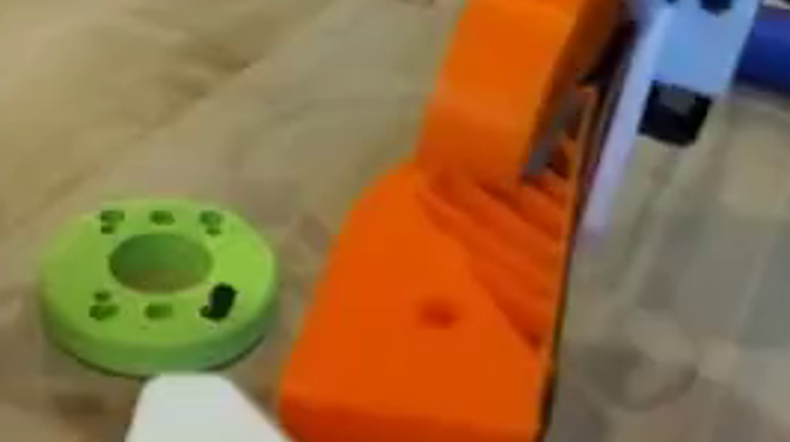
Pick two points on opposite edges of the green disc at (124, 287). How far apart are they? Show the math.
True size ≈ 8.3 cm
Opposite edges: (40, 287), (274, 287)
Apparent size = 274 - 40 = 234 px
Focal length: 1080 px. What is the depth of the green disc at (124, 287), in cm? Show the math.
Distance from the camera = focal length × true size / apparent size = 1080 × 8.3 / 234 = 38.3 cm
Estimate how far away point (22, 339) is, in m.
0.389
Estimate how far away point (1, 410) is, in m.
0.362
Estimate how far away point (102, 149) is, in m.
0.493
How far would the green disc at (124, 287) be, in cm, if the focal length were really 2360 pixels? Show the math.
Distance from the camera = focal length × true size / apparent size = 2360 × 8.3 / 234 = 83.7 cm
